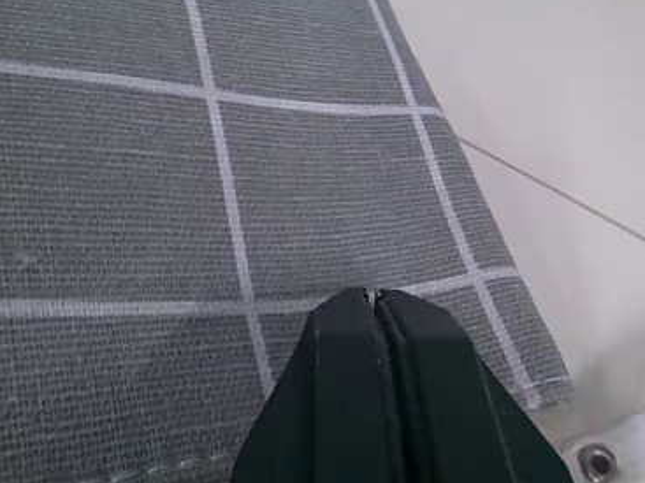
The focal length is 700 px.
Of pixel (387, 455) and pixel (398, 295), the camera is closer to pixel (387, 455).
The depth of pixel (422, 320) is 8 centimetres.
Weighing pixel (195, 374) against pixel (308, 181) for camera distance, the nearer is pixel (195, 374).
